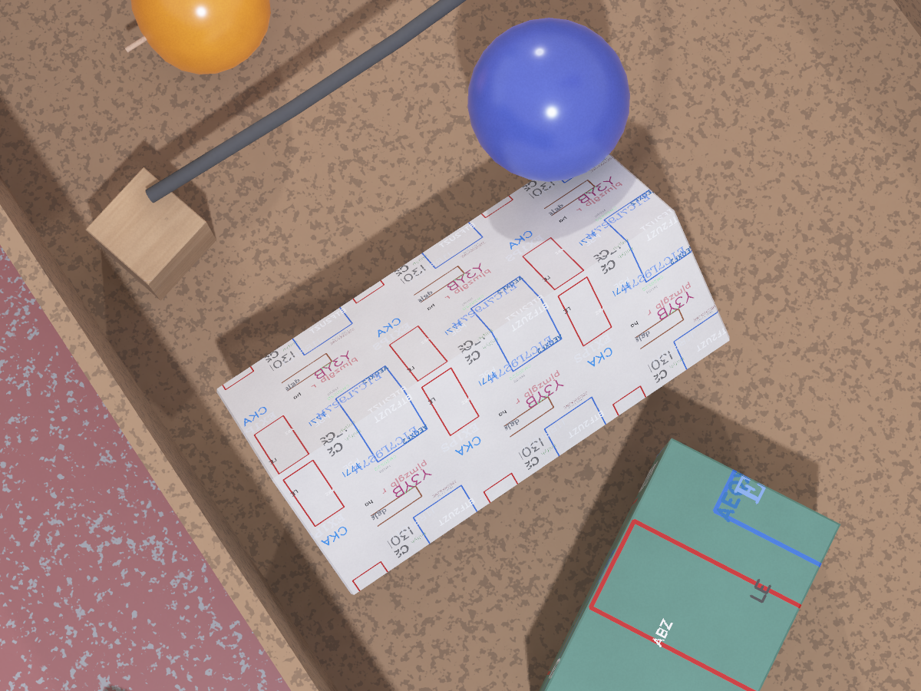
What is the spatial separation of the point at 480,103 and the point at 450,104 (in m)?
0.105

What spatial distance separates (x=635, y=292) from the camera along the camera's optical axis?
2.650 feet

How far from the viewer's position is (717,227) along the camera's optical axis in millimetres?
899

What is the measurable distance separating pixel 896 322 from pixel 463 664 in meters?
0.245

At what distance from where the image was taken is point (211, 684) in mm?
868

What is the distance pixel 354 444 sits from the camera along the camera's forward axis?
0.786 meters

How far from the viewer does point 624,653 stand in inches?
31.72

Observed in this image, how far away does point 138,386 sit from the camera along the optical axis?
88.5 cm

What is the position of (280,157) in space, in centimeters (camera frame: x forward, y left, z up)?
(90.5, 8.1, 8.5)

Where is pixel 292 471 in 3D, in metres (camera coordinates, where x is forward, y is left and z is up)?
(0.780, 0.066, -0.049)

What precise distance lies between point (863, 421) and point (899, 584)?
7.3 cm

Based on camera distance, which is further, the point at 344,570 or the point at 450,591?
the point at 450,591

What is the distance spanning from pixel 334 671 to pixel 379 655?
21 millimetres

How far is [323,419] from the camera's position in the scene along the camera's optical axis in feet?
2.593

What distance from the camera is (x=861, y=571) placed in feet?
2.864

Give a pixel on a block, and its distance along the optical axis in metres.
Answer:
(151, 235), 0.861 metres

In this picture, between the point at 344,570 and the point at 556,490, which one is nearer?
the point at 344,570
